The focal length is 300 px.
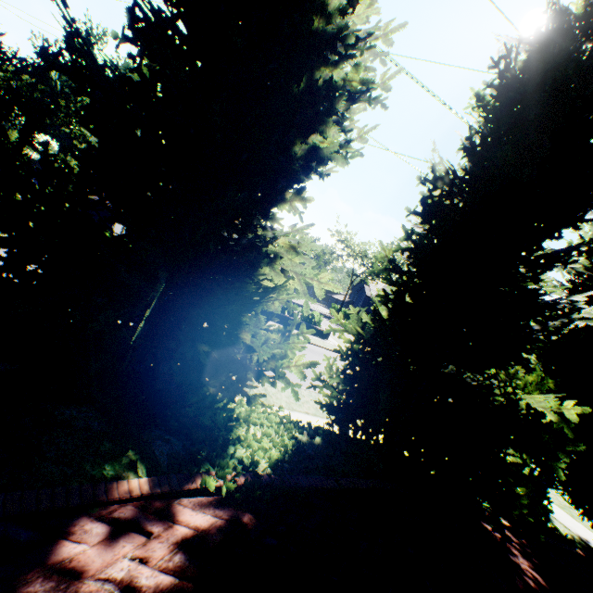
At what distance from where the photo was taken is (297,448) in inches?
170

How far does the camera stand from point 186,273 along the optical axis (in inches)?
133

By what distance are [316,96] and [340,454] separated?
16.5 feet

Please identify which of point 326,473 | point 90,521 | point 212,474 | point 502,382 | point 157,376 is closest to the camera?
point 90,521

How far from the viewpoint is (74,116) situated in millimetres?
53125

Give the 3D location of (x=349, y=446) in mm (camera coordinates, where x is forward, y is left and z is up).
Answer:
(5152, -926, -2600)

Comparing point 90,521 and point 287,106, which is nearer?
point 90,521

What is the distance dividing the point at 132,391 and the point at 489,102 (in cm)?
802

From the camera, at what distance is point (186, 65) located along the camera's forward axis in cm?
267

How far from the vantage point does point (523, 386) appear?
6.20 meters

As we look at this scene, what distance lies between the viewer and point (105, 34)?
63.5 m

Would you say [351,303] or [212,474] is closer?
[212,474]

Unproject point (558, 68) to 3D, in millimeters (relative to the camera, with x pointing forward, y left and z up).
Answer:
(5297, -4676, 4080)

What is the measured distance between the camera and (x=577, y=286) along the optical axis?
849 centimetres

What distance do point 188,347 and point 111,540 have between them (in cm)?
158

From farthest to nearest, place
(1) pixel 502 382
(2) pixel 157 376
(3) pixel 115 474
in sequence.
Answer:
(1) pixel 502 382 → (2) pixel 157 376 → (3) pixel 115 474

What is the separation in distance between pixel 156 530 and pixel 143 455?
0.72 m

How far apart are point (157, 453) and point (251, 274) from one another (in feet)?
6.84

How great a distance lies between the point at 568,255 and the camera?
485 cm

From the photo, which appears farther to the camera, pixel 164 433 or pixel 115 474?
pixel 164 433

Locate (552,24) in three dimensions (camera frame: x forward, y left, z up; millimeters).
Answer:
(5668, -4897, 5199)

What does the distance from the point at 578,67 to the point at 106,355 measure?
8599 mm

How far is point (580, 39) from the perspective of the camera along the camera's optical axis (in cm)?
588
